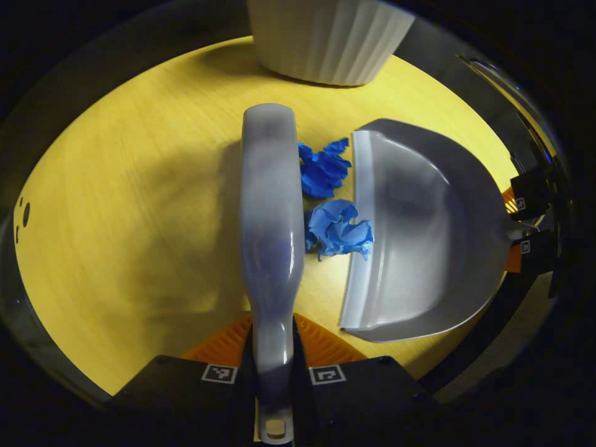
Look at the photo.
<question>How far does the yellow desktop located at 126,217 lie from the point of view of this shot (cm)?</question>
<answer>12.0 cm</answer>
<question>Tell me the distance from the viewpoint to point 314,252. Answer in cm.</question>
<answer>14.5 cm</answer>
<question>Point 256,242 — depth (cm)?</question>
<answer>8.3 cm</answer>
<question>what depth is point 124,205 at
Answer in cm.</question>
<answer>12.1 cm</answer>
<question>Point 152,315 is how far from the camera (cm)?</question>
<answer>11.5 cm</answer>
<question>What's the range from the camera to point 416,192 (cm)?</question>
<answer>16.9 cm</answer>
